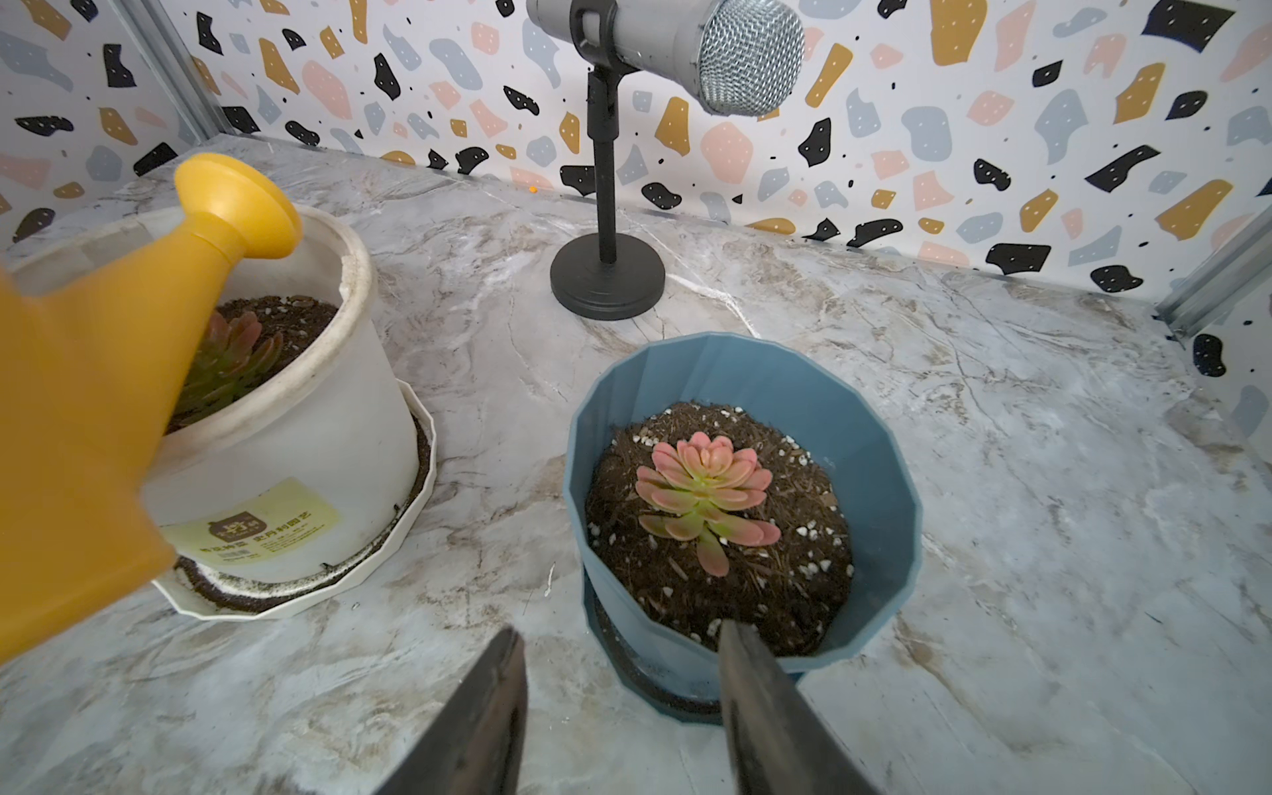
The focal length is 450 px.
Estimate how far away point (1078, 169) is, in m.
0.42
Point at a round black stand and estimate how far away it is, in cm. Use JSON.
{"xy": [603, 291], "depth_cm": 40.1}
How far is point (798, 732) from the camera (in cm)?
6.5
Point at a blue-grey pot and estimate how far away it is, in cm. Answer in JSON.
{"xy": [704, 368], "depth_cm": 23.3}
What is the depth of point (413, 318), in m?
0.40
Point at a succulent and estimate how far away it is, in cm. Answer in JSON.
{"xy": [704, 478], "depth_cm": 20.0}
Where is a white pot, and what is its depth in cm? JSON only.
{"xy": [280, 484], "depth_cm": 19.9}
